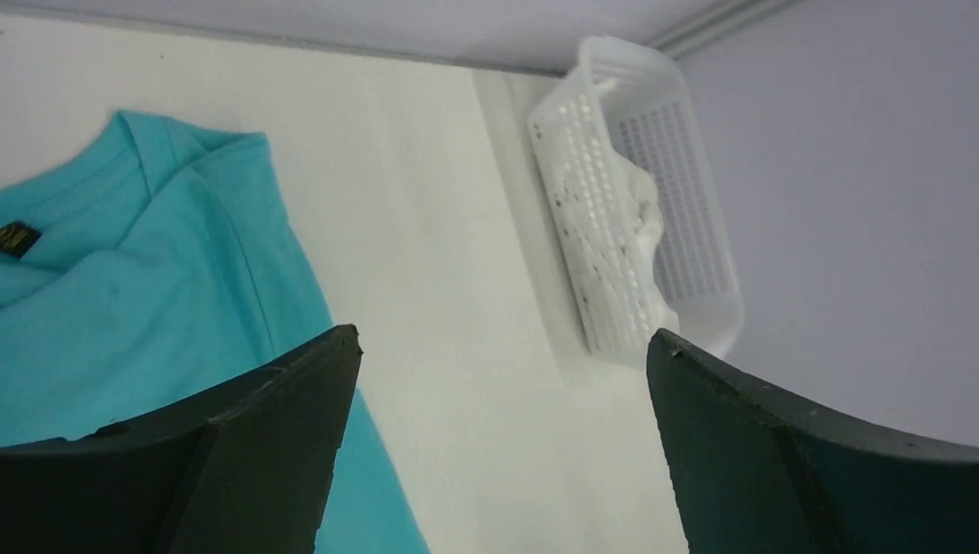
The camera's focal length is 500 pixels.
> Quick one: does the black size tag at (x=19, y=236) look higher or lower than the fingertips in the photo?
higher
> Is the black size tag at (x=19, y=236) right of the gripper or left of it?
left
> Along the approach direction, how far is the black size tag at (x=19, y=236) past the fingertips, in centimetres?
8
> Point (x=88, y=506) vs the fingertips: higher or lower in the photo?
lower
